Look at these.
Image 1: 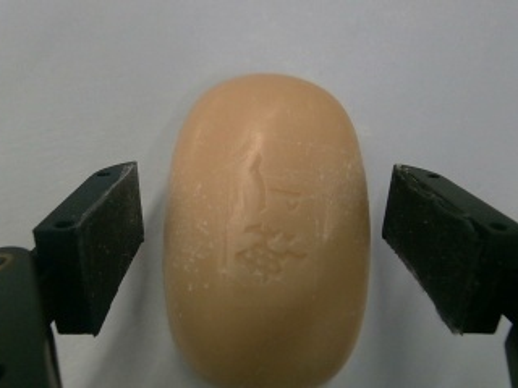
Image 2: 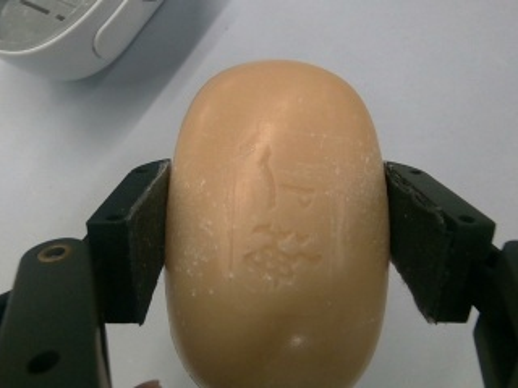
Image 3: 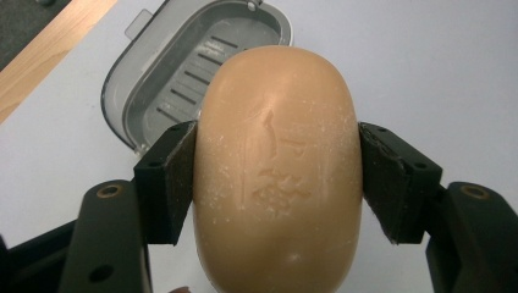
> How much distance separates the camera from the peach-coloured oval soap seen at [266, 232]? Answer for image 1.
8.1 cm.
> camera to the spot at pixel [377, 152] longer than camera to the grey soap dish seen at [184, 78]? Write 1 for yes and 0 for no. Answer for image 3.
0
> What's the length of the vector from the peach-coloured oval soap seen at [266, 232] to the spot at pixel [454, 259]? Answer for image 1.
4.2 cm.
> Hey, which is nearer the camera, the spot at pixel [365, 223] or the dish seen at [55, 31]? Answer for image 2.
The spot at pixel [365, 223].
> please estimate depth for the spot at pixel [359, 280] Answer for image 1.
8.9 cm.
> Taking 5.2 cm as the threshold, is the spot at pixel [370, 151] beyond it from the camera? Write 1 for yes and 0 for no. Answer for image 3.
1
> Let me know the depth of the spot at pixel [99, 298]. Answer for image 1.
7.6 cm.
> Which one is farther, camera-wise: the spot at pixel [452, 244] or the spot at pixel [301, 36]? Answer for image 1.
The spot at pixel [301, 36].
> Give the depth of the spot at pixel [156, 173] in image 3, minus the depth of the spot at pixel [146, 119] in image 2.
-11.4 cm.
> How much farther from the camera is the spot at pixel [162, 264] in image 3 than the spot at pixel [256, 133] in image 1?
10.0 cm.
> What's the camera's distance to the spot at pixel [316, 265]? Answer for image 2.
8.0 cm.
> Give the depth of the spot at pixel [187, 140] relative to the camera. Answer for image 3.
8.9 cm.
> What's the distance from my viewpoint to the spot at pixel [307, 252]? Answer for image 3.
7.9 cm.
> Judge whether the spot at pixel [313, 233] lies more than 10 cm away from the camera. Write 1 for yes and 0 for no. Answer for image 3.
0
